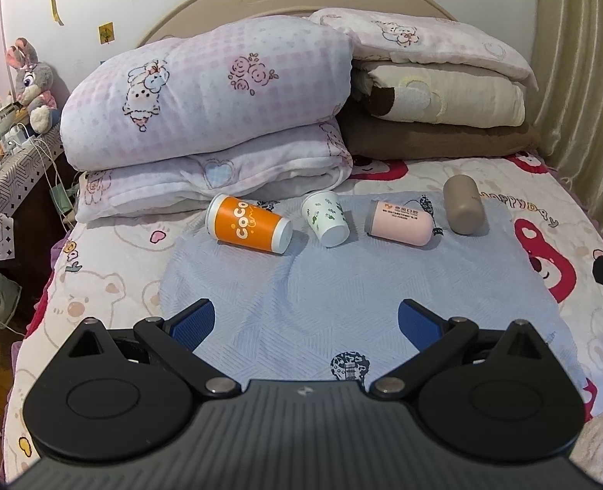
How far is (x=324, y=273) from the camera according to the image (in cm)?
46.0

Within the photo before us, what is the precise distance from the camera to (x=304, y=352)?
0.369 metres

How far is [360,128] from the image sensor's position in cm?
65.5

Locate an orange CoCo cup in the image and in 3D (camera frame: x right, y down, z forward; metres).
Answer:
[249,229], at (-0.085, -0.025, 0.464)

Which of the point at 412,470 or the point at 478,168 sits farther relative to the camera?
the point at 478,168

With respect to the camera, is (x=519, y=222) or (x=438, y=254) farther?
(x=519, y=222)

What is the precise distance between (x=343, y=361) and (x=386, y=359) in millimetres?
57

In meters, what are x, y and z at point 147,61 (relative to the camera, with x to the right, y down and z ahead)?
(-0.319, -0.375, 0.439)

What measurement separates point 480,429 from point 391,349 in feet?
1.139

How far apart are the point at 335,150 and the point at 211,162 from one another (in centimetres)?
25.8

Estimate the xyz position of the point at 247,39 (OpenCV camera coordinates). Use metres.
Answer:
(-0.101, -0.380, 0.428)

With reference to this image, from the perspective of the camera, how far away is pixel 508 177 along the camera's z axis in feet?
2.086

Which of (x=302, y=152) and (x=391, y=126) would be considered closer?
(x=302, y=152)

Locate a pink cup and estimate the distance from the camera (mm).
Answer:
(400,223), 456 mm

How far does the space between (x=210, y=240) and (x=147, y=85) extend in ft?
1.077

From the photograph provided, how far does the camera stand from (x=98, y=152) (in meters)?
0.450

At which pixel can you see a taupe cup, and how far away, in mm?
[464,210], 452 mm

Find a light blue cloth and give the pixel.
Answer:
(338, 298)

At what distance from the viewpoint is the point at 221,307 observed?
42.6cm

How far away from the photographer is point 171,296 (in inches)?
17.34

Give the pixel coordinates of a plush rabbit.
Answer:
(31, 89)

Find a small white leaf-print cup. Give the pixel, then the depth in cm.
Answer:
(325,223), 46.9 cm

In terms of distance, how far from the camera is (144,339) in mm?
78
